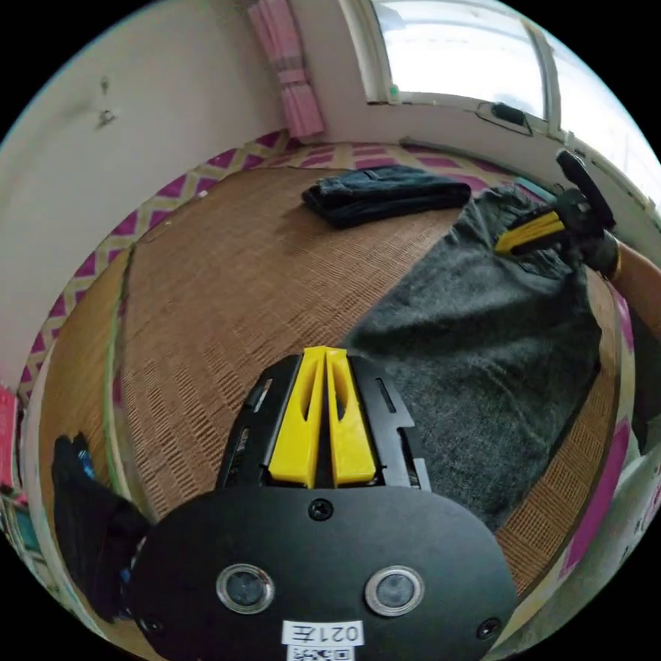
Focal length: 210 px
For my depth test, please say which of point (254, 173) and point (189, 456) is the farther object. Point (254, 173).
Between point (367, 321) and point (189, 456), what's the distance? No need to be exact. 31 centimeters.
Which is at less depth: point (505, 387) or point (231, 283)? Point (505, 387).
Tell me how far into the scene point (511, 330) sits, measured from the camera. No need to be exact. 22 centimeters.
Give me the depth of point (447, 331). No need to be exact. 24 centimeters.
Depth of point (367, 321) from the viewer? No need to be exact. 27 centimeters.
